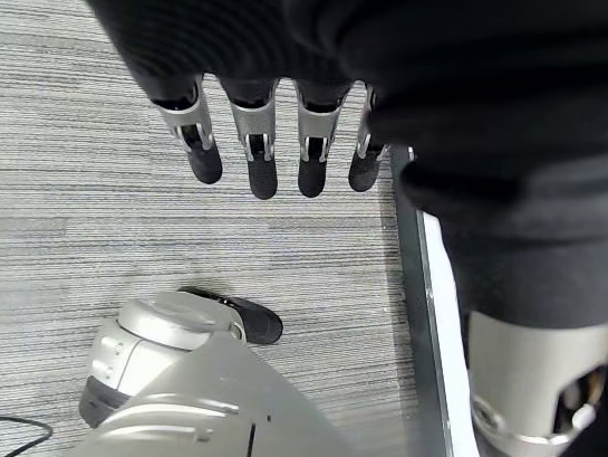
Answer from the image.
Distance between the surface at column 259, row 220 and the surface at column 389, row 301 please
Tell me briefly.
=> About 268 millimeters apart.
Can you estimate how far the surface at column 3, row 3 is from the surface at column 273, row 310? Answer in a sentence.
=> It's about 611 millimeters.
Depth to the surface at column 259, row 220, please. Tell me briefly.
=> Somewhere near 575 millimeters.
